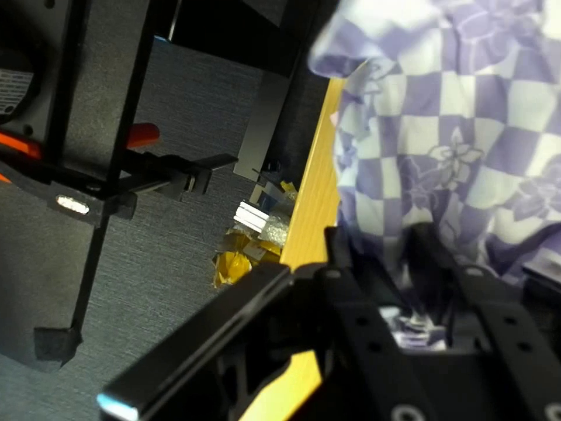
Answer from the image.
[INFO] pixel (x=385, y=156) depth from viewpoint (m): 0.144
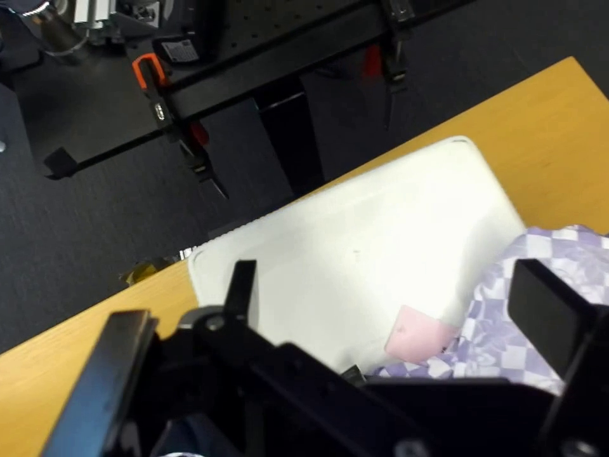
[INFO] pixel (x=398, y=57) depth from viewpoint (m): 0.522
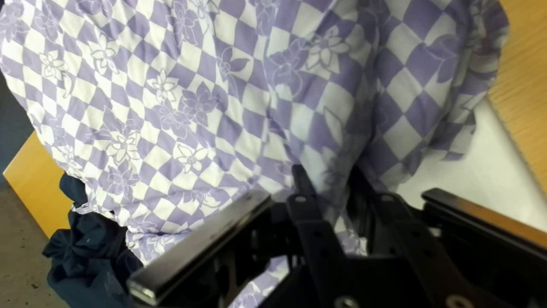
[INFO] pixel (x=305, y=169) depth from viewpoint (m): 0.149
